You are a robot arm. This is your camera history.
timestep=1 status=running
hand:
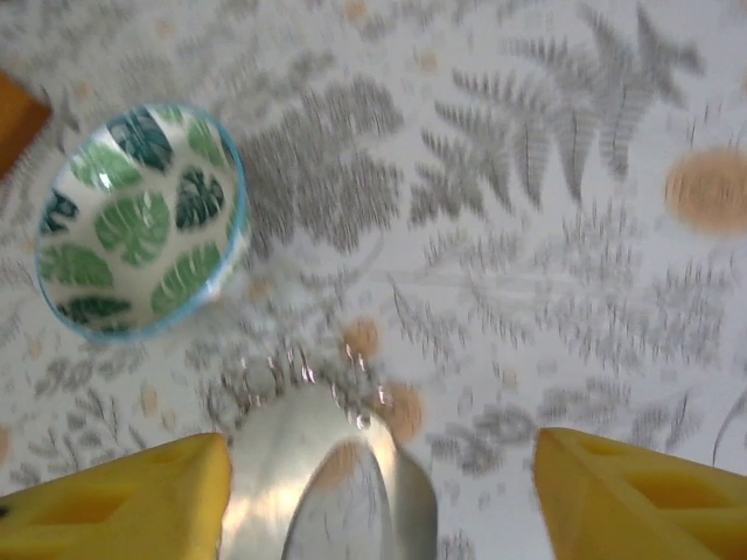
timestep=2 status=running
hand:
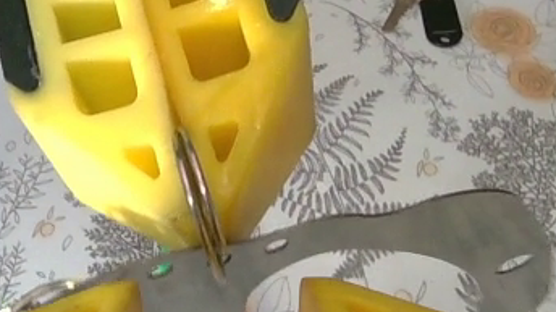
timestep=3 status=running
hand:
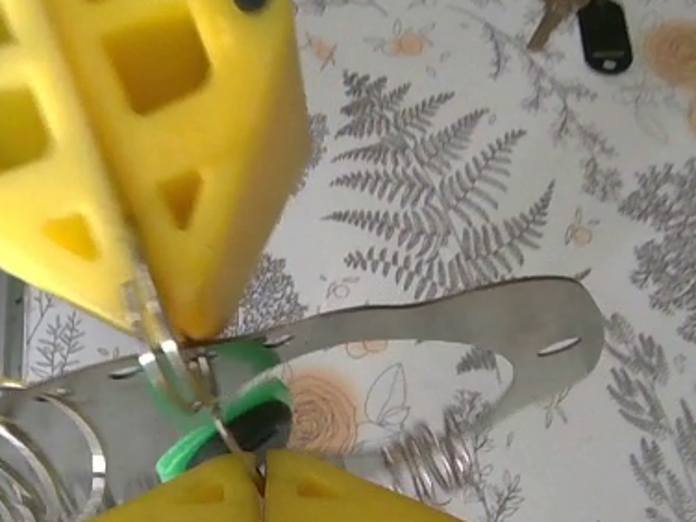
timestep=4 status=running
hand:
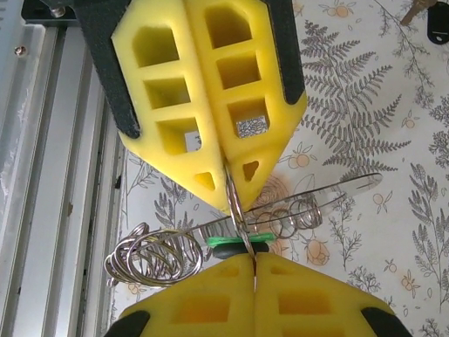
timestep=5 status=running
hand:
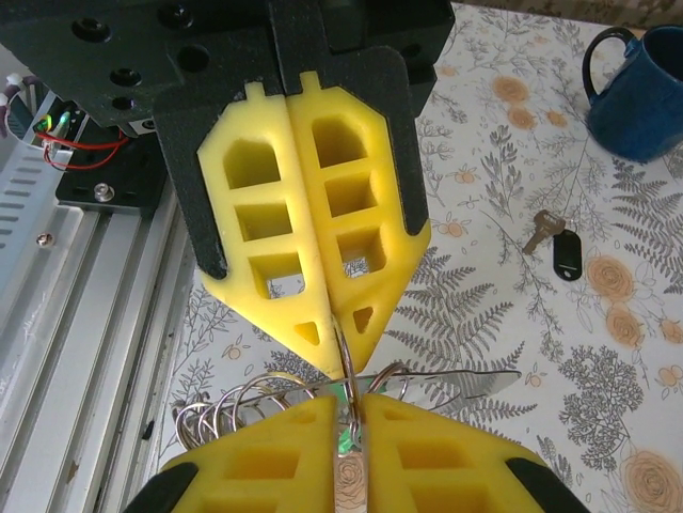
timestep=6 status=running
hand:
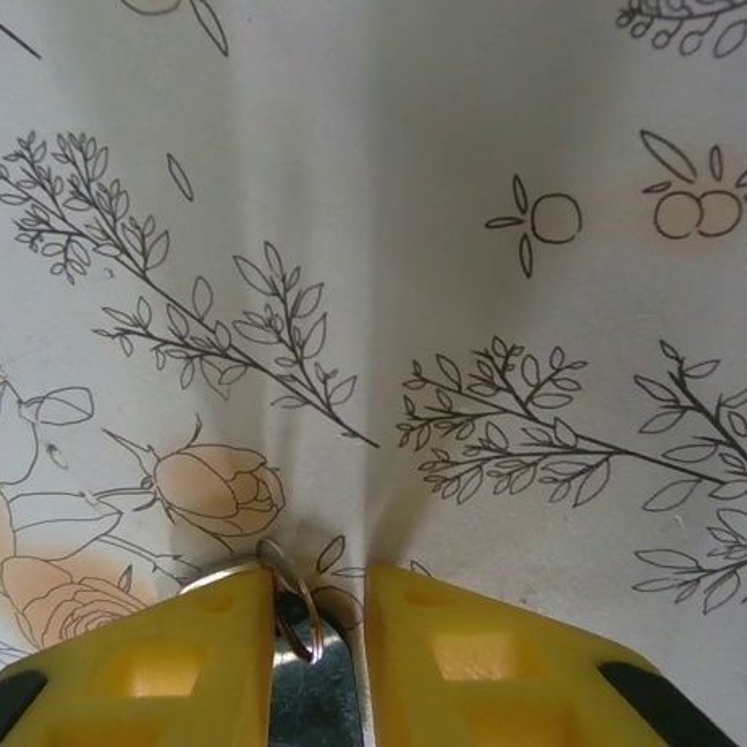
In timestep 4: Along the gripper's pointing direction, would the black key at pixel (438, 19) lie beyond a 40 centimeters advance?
No.
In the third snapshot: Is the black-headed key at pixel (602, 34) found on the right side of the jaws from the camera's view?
Yes.
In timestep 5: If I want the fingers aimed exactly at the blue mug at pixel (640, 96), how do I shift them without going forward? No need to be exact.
25 centimeters to the right, 5 centimeters up.
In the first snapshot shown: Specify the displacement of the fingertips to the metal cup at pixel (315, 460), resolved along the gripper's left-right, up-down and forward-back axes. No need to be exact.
3 centimeters to the left, 10 centimeters down, 9 centimeters forward.
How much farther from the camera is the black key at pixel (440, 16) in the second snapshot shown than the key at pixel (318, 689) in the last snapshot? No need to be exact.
30 centimeters.
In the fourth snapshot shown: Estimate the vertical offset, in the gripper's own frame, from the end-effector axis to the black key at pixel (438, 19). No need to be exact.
4 centimeters up.
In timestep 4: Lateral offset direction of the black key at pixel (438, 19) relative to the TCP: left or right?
Right.
